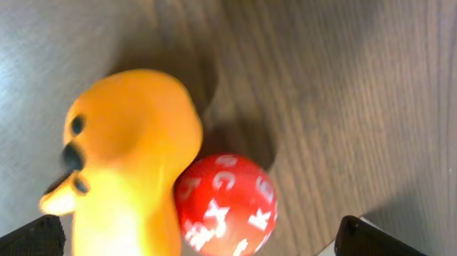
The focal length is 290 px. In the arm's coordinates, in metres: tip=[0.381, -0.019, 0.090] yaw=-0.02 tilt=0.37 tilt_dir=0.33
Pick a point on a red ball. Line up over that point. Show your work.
Red ball: pixel (224, 192)
Going straight down, the gripper lands at: (160, 173)
Error right in the image ≈ 0.037 m
Error up in the image ≈ -0.021 m
Image right, in the arm's axes = (cos(yaw), sin(yaw)) = (cos(-0.02), sin(-0.02)) = (1.000, -0.020)
Image up, in the arm's axes = (-sin(yaw), cos(yaw)) = (0.020, 1.000)
Move = error right * image right + error up * image up = 0.037 * (1.000, -0.020) + (-0.021) * (0.020, 1.000) = (0.037, -0.022) m
Goal = tip + move = (0.381, -0.019) + (0.037, -0.022) = (0.418, -0.041) m
Length of the move = sqrt(0.037^2 + (-0.022)^2) = 0.043 m
Lined up already (within 0.02 m)? 0.043 >= 0.02, so no
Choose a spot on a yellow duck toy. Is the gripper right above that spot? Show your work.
Yellow duck toy: pixel (134, 128)
Going straight down, the gripper lands at: (160, 173)
Error right in the image ≈ -0.010 m
Error up in the image ≈ 0.023 m
Image right, in the arm's axes = (cos(yaw), sin(yaw)) = (cos(-0.02), sin(-0.02)) = (1.000, -0.020)
Image up, in the arm's axes = (-sin(yaw), cos(yaw)) = (0.020, 1.000)
Move = error right * image right + error up * image up = -0.010 * (1.000, -0.020) + 0.023 * (0.020, 1.000) = (-0.010, 0.023) m
Goal = tip + move = (0.381, -0.019) + (-0.010, 0.023) = (0.371, 0.004) m
Length of the move = sqrt((-0.010)^2 + 0.023^2) = 0.025 m
Lined up (within 0.02 m)? 0.025 >= 0.02, so no
